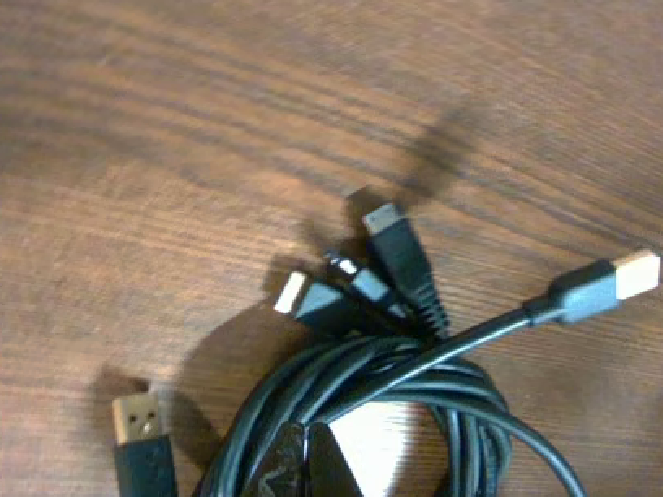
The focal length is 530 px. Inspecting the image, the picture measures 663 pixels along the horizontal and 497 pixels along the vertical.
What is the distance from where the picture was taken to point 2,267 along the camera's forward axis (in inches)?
5.19

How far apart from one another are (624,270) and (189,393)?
13.1 centimetres

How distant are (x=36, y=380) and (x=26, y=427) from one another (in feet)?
0.043

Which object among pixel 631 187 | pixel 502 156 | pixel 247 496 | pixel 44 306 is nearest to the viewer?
pixel 247 496

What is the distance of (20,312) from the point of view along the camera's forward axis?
0.134 meters

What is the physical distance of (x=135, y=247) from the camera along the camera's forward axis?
14.6 centimetres

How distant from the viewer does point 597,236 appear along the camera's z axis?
226 millimetres

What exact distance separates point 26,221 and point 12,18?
0.050m

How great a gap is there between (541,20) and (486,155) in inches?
2.24

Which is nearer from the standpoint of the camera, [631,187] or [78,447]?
[78,447]

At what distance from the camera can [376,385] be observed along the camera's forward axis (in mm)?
153

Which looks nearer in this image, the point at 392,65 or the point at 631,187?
the point at 392,65

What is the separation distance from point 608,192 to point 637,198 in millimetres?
19

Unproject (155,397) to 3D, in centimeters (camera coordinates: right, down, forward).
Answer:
(-5.1, 4.3, 14.9)

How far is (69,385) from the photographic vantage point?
0.461ft

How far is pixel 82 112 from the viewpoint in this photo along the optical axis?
0.137 metres

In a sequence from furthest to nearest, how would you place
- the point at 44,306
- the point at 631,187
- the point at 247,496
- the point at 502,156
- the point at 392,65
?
1. the point at 631,187
2. the point at 502,156
3. the point at 392,65
4. the point at 44,306
5. the point at 247,496

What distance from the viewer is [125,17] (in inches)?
5.53

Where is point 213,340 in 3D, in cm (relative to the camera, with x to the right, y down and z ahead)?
(-3.6, 2.8, 15.7)

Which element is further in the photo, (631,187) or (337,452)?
(631,187)

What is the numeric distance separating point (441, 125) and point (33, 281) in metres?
0.137

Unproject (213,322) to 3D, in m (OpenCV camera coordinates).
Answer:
(-0.035, 0.022, 0.157)

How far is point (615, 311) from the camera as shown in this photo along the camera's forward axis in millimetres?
234
